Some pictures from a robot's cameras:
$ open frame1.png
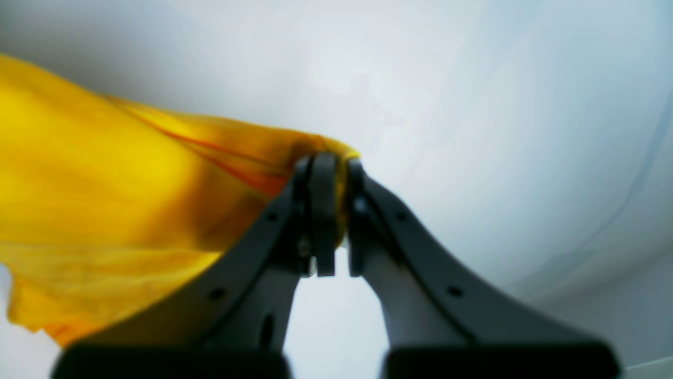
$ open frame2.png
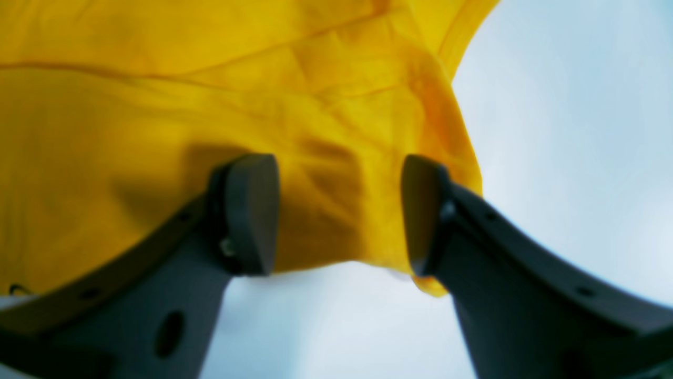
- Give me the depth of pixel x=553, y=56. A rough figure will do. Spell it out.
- twenty-two centimetres
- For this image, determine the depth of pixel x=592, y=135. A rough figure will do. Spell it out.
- twenty-four centimetres
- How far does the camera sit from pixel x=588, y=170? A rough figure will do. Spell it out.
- twenty-four centimetres
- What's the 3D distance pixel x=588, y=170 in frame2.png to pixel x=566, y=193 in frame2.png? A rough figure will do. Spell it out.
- three centimetres
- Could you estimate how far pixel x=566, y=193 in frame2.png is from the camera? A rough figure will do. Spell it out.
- twenty-three centimetres
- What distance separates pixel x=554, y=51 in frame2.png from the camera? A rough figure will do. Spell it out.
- twenty-two centimetres
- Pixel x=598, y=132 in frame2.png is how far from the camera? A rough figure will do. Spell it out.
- twenty-four centimetres
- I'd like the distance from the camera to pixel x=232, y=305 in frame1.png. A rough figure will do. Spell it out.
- six centimetres
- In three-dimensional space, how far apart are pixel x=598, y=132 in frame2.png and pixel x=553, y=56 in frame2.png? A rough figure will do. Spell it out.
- eight centimetres
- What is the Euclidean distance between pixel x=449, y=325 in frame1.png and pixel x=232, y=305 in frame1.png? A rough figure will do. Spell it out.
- four centimetres
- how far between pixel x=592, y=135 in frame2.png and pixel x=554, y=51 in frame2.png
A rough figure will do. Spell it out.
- eight centimetres
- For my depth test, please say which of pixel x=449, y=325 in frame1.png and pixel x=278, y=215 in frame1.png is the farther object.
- pixel x=278, y=215 in frame1.png
